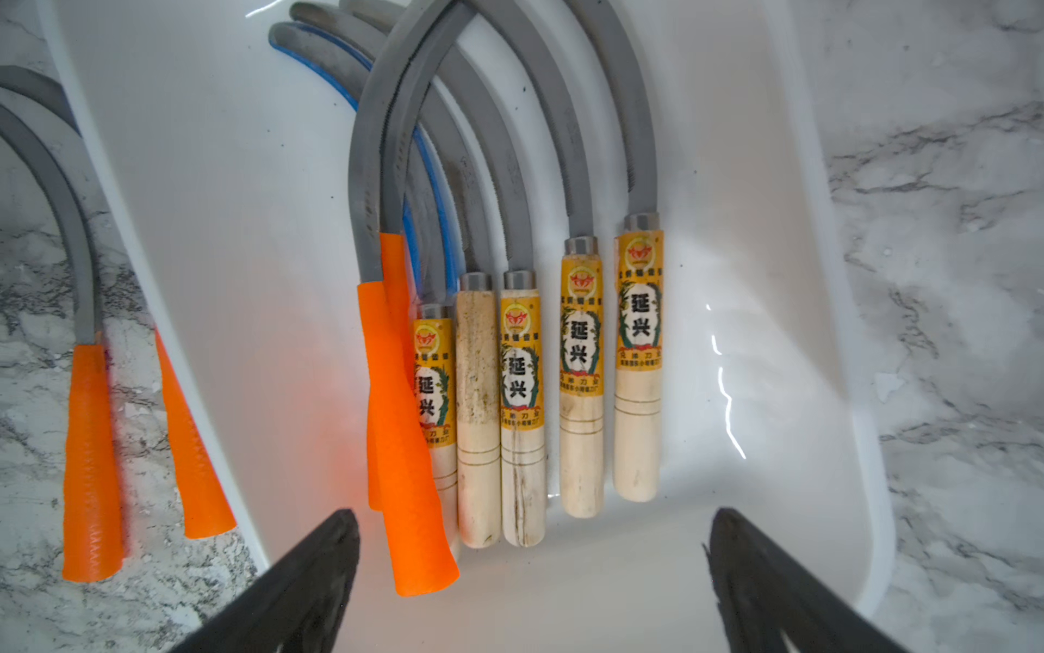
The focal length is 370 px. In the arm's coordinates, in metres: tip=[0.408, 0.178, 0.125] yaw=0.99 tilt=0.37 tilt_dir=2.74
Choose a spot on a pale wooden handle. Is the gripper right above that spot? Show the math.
Pale wooden handle: at (476, 302)
Where the gripper would land: (538, 410)
Error right in the picture ≈ -0.033 m
Error up in the picture ≈ 0.052 m
Picture right, in the arm's axes = (cos(yaw), sin(yaw)) = (cos(0.99), sin(0.99)) = (0.549, 0.836)
Picture up, in the arm's axes = (-sin(yaw), cos(yaw)) = (-0.836, 0.549)
Move = error right × picture right + error up × picture up = -0.033 × (0.549, 0.836) + 0.052 × (-0.836, 0.549) = (-0.062, 0.001) m
New position = tip + move = (0.408, 0.178) + (-0.062, 0.001) = (0.346, 0.179) m
Length of the move = √((-0.062)² + 0.001²) = 0.062 m
Lined up (within 0.02 m)? 0.062 ≥ 0.02, so no
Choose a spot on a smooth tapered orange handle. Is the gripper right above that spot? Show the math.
Smooth tapered orange handle: at (92, 520)
Where the gripper would land: (538, 410)
Error right in the picture ≈ -0.285 m
Error up in the picture ≈ -0.083 m
Picture right, in the arm's axes = (cos(yaw), sin(yaw)) = (cos(0.99), sin(0.99)) = (0.549, 0.836)
Picture up, in the arm's axes = (-sin(yaw), cos(yaw)) = (-0.836, 0.549)
Move = error right × picture right + error up × picture up = -0.285 × (0.549, 0.836) + (-0.083) × (-0.836, 0.549) = (-0.087, -0.284) m
New position = tip + move = (0.408, 0.178) + (-0.087, -0.284) = (0.321, -0.106) m
Length of the move = √((-0.087)² + (-0.284)²) = 0.297 m
Lined up (within 0.02 m)? 0.297 ≥ 0.02, so no
